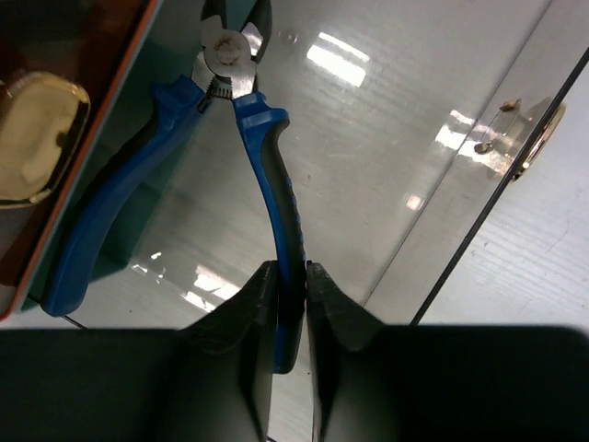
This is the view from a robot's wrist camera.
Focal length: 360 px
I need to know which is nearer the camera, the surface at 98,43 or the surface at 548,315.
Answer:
the surface at 98,43
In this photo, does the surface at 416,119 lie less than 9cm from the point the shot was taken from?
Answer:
no
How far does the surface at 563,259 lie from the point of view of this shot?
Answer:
approx. 19.0cm
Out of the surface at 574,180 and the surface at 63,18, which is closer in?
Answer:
the surface at 63,18
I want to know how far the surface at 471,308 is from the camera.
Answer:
approx. 19.8cm
